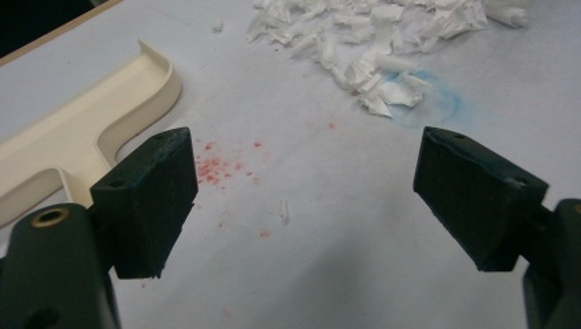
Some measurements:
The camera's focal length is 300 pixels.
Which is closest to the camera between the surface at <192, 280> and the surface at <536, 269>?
The surface at <536, 269> is closest.
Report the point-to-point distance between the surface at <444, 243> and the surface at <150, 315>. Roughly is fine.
Approximately 133 mm.
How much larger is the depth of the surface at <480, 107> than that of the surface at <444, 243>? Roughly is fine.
Looks like 37 mm.
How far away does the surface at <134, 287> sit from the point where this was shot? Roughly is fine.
Looks like 142 mm.
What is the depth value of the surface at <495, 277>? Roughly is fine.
114 mm from the camera.
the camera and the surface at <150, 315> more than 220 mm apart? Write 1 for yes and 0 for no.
0
